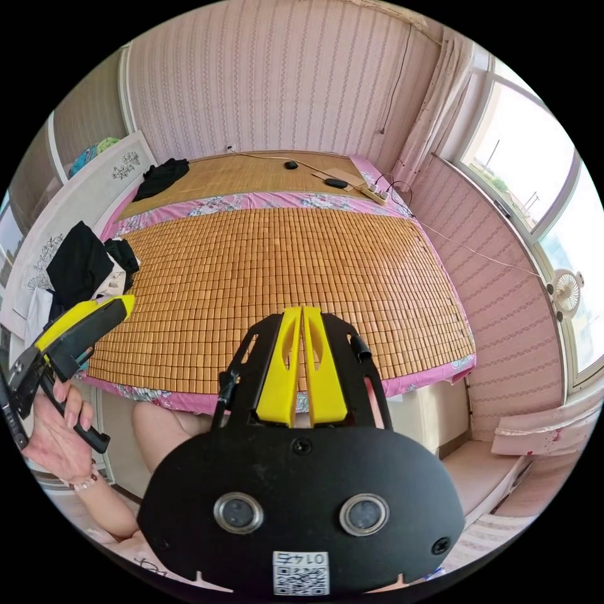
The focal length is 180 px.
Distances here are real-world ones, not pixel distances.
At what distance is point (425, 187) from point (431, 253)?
1.084 m

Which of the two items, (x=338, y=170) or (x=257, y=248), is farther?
(x=338, y=170)

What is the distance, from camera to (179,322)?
578 millimetres

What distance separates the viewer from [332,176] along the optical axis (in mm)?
1138

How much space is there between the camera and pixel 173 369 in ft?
1.651

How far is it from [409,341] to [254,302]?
63.5 cm

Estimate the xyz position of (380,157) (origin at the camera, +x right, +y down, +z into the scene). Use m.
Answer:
(0.830, -1.650, 1.401)

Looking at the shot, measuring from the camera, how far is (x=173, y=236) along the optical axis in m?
0.759

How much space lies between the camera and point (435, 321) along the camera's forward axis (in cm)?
69.7

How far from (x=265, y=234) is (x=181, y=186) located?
98.6 cm

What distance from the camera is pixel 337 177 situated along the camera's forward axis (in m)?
1.137

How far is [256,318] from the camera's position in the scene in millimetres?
619

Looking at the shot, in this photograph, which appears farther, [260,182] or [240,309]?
[260,182]

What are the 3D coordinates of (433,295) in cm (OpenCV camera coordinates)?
(66.1, -7.3, 76.2)

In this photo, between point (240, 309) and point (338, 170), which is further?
point (338, 170)

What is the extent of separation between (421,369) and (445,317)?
0.329 metres

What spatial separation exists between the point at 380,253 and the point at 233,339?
2.576 ft

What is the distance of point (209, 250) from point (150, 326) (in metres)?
0.425

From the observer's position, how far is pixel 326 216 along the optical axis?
2.981ft

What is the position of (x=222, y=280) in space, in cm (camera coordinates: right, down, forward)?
(-33.3, -11.9, 67.5)

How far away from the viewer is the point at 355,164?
1345 millimetres
